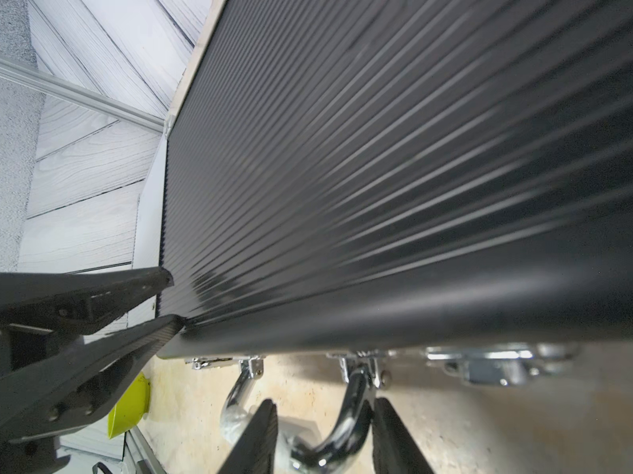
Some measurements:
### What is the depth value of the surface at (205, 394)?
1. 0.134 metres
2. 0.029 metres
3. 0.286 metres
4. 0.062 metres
3

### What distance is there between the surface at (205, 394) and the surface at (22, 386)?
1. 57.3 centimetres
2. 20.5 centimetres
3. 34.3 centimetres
2

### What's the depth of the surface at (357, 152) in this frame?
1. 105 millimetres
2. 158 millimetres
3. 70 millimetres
3

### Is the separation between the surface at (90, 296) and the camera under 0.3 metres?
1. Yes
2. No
1

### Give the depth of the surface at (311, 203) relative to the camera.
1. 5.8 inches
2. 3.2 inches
2

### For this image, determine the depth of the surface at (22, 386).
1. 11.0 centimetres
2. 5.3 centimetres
1

